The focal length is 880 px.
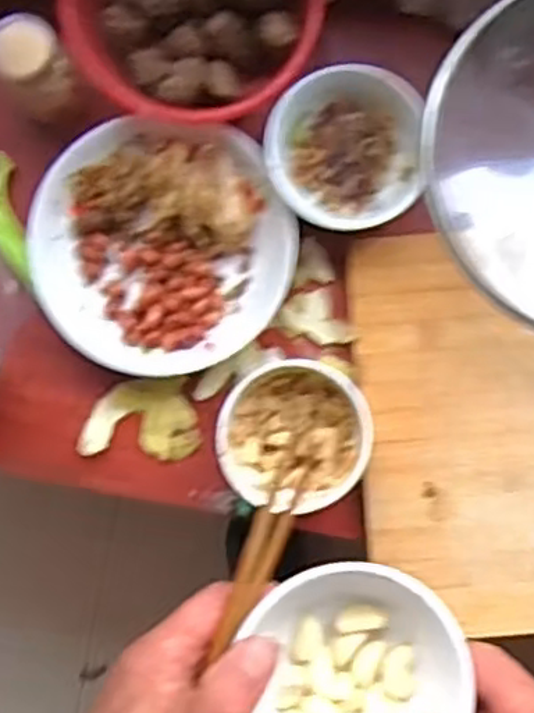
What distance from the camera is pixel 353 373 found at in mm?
663

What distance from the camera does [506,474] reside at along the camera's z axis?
0.640 metres

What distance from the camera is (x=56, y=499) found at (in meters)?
1.851

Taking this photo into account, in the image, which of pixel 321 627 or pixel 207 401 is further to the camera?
pixel 207 401

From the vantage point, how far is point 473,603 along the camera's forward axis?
65.3 centimetres

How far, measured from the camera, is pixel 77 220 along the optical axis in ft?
2.197

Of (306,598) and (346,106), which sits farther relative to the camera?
(346,106)

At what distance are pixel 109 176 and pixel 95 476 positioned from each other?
225 mm

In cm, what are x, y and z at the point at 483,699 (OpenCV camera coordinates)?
(9.7, 15.4, 38.5)

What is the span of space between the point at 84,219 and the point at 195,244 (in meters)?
0.089

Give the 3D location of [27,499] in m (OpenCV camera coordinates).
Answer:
(-0.484, 0.292, 1.828)

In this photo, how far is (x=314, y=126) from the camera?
2.113 ft

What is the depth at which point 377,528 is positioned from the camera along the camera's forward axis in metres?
0.649

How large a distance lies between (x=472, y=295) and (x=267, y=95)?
207mm

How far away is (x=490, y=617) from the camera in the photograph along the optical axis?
655 millimetres

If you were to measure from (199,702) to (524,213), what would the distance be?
412mm

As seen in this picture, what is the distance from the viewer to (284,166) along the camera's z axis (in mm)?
634

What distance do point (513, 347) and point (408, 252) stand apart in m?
0.106

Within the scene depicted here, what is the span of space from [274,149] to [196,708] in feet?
1.286

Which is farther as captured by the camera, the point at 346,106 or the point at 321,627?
the point at 346,106

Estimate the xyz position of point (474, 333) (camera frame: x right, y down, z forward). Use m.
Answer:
(0.155, -0.017, 0.643)
